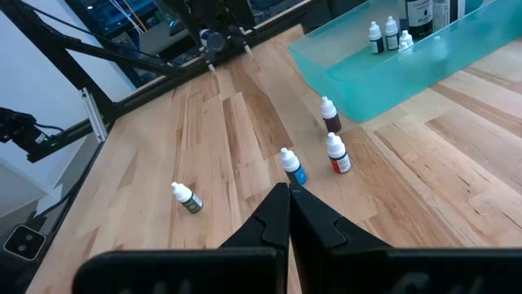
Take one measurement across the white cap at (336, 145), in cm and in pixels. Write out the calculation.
Physical size ~ 2.2 cm
Edge pixels: (336, 135), (336, 158)
Size in the image = 158 - 135 = 23 px
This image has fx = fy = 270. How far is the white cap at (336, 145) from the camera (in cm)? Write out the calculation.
Distance from the camera = focal length * physical size / size in the image = 270 * 2.2 / 23 = 25.8 cm
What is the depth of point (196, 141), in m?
0.46
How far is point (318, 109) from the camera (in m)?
0.38
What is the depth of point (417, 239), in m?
0.20
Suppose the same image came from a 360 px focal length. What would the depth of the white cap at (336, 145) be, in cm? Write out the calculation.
Distance from the camera = focal length * physical size / size in the image = 360 * 2.2 / 23 = 34.4 cm
